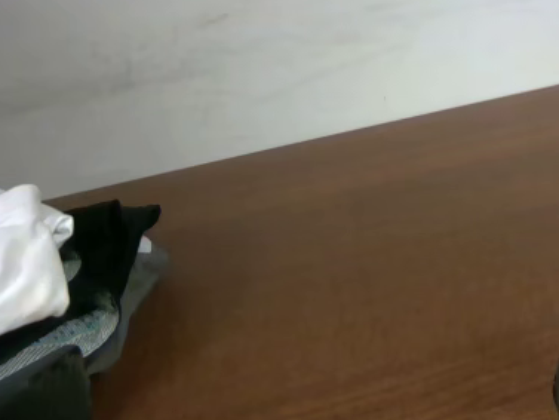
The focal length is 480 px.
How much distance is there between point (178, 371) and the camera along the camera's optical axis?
0.339m

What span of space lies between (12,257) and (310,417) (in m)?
0.186

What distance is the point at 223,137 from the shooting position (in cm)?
62.1

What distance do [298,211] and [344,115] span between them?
0.621 feet

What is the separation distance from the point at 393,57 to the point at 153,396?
0.454m

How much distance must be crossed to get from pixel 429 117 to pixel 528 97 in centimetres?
13.0

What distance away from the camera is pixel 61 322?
0.277m

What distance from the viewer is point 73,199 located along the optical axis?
638 millimetres

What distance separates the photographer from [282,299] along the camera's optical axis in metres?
0.376

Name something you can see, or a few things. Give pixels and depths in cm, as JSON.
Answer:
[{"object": "white wall", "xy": [297, 20], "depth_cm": 55.1}]

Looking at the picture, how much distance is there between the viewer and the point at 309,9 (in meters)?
0.545

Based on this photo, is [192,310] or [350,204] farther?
[350,204]

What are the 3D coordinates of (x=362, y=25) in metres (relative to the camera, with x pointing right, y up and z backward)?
(0.098, 0.217, -0.555)

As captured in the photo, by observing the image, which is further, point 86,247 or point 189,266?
point 189,266

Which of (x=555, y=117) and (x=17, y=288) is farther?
(x=555, y=117)

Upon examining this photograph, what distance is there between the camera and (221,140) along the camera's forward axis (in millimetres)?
623

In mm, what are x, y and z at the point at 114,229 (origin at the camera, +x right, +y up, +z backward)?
(-127, -15, -390)

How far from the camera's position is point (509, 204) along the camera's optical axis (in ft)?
1.333
